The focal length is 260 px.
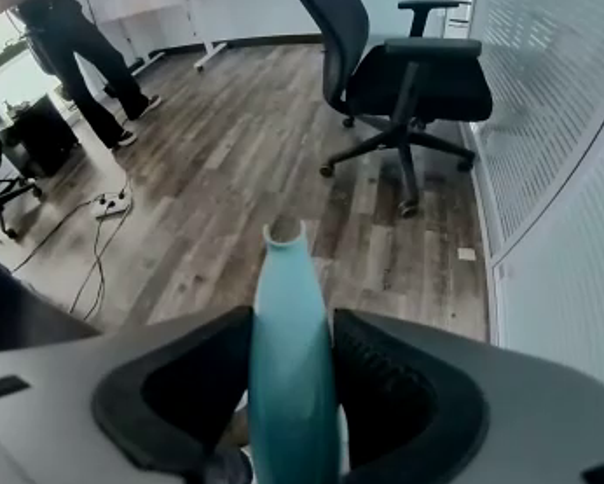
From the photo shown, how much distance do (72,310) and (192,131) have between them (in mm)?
1239

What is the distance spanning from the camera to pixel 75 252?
1108 millimetres

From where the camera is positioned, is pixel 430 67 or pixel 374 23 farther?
pixel 374 23

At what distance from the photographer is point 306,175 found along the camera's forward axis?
120.3cm

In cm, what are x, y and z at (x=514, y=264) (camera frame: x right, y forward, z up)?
(63.3, 67.8, -9.6)

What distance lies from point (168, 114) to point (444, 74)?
1.905m

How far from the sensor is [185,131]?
155.5cm

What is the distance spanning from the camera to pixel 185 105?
69.24 inches

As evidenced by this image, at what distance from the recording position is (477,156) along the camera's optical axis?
3.412ft

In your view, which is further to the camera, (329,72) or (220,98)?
(220,98)

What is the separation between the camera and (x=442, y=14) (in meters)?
1.570

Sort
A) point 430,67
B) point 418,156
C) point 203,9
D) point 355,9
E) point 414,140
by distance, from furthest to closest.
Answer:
point 203,9 > point 418,156 > point 414,140 > point 355,9 > point 430,67

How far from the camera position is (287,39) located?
86.59 inches

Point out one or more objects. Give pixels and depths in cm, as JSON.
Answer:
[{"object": "black office chair", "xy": [369, 60], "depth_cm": 89.1}, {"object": "teal handle", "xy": [292, 383], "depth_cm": 9.3}]

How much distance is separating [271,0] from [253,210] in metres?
2.298

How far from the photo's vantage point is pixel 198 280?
984mm

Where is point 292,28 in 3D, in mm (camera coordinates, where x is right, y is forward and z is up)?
(-91, 2094, 2147)

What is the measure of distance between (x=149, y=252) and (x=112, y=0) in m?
2.646
